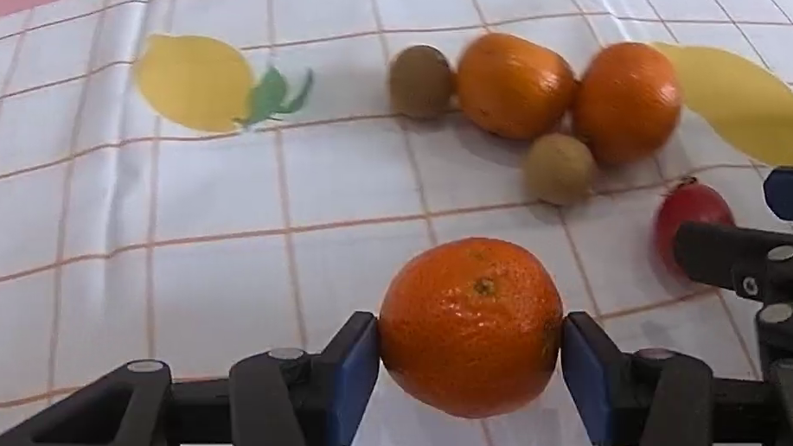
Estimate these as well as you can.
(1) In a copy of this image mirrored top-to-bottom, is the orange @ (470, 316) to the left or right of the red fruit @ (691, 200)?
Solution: Left.
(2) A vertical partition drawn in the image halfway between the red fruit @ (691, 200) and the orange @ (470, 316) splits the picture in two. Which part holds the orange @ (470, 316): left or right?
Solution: Left.
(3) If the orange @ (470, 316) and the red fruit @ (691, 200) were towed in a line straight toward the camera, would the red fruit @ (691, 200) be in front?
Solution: No.
